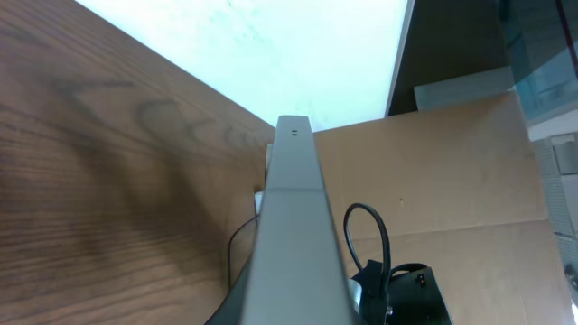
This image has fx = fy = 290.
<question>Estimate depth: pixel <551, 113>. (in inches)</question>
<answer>93.2 inches</answer>
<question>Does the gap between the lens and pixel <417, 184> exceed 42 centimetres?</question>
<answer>yes</answer>
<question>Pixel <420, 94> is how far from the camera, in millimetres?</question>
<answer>1104 millimetres</answer>
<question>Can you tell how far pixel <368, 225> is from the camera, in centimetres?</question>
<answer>103.2 centimetres</answer>
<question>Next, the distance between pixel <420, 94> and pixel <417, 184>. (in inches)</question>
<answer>13.9 inches</answer>
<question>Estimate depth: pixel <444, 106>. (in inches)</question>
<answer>39.4 inches</answer>
